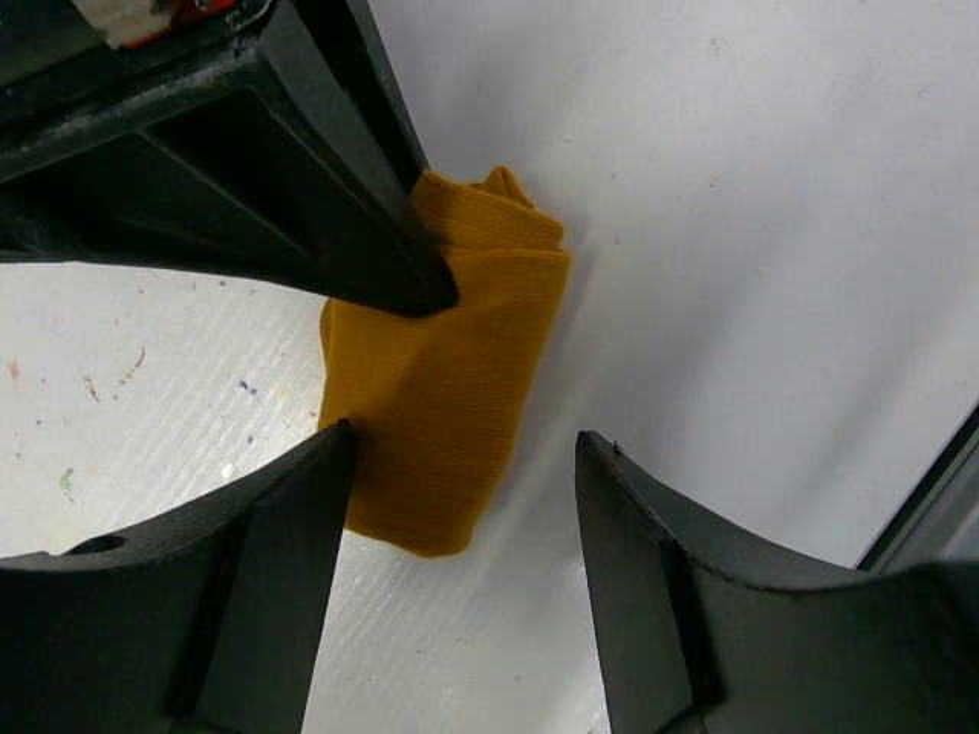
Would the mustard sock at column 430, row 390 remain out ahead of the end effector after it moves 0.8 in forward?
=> No
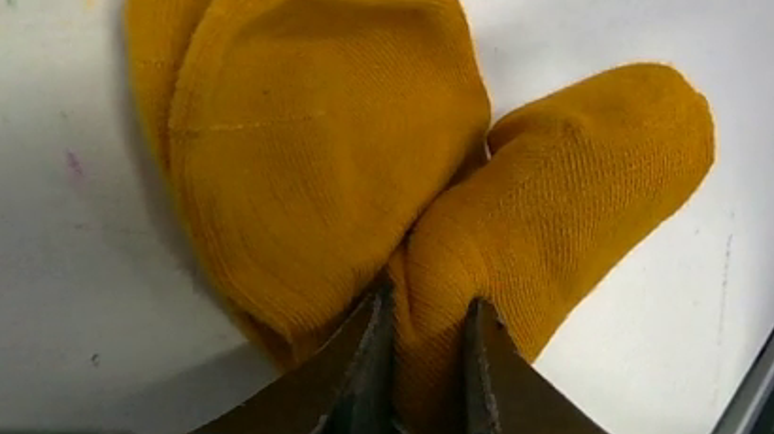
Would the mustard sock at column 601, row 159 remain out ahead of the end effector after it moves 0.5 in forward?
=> Yes
